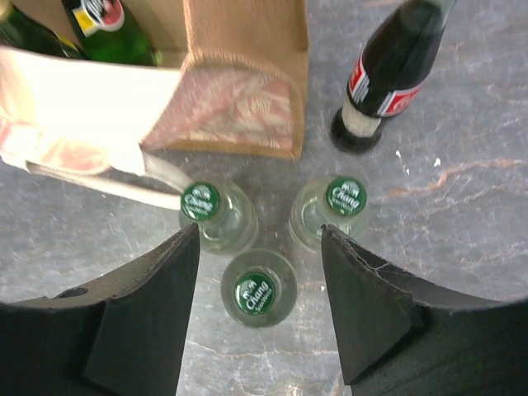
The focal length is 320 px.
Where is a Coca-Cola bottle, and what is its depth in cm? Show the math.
Location: (394, 62)
Edge pixels: (361, 54), (420, 86)
Apparent size = sqrt((420 - 361)^2 + (86 - 54)^2) = 67 px
Real size ≈ 5.2 cm
Depth = focal length * real size / apparent size = 320 * 5.2 / 67 = 24.8 cm
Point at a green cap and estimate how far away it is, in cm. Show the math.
Location: (345, 194)
Edge pixels: (328, 187), (365, 205)
Apparent size = sqrt((365 - 328)^2 + (205 - 187)^2) = 41 px
Real size ≈ 2.6 cm
Depth = focal length * real size / apparent size = 320 * 2.6 / 41 = 20.3 cm
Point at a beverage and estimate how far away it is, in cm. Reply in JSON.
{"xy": [259, 284], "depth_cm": 19.8}
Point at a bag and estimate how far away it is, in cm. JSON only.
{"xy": [226, 92], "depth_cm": 22.0}
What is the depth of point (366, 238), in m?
0.369
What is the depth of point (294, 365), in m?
0.343
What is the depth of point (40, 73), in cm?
26.6
